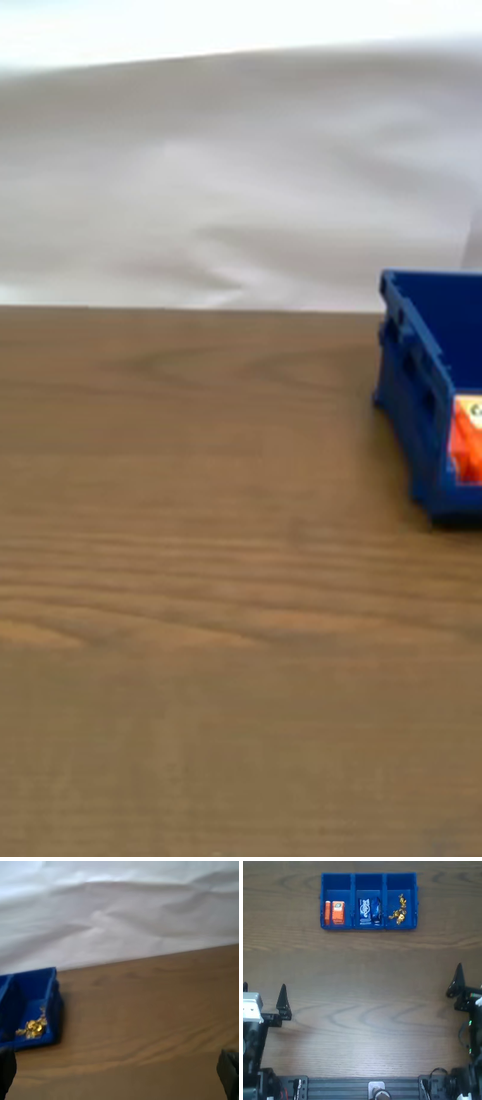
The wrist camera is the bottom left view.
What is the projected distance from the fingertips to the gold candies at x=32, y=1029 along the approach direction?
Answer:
9.5 in.
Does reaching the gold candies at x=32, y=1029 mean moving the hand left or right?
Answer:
Left.
